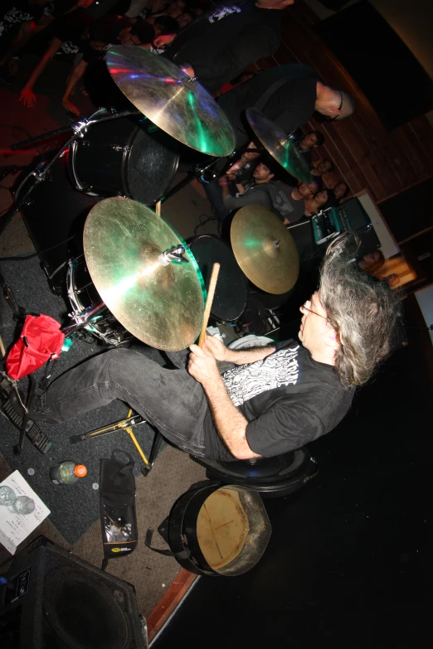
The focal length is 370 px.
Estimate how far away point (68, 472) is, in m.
2.055
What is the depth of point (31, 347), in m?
1.656
